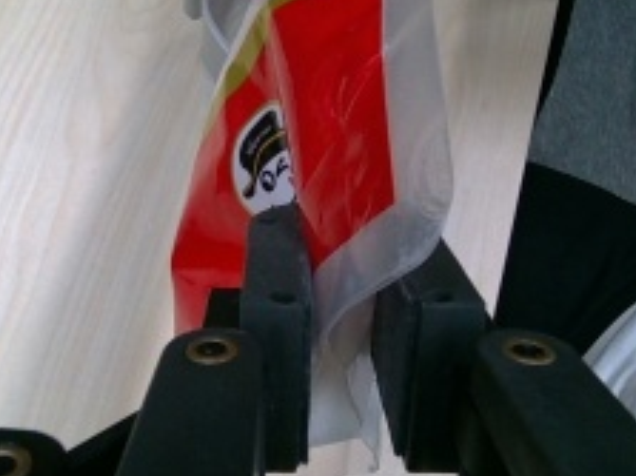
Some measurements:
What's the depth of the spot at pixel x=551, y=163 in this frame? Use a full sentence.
The distance between the lens and the spot at pixel x=551, y=163 is 1.106 meters.
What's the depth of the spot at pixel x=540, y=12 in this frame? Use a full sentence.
The distance between the lens and the spot at pixel x=540, y=12 is 0.425 meters.
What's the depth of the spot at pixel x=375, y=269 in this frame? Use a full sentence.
The distance between the lens and the spot at pixel x=375, y=269 is 0.094 meters.
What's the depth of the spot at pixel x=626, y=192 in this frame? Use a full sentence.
The distance between the lens and the spot at pixel x=626, y=192 is 1.114 meters.
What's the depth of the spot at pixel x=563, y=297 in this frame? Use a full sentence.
The distance between the lens and the spot at pixel x=563, y=297 is 0.446 meters.
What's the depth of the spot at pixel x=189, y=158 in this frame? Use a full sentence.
The distance between the lens and the spot at pixel x=189, y=158 is 0.358 meters.
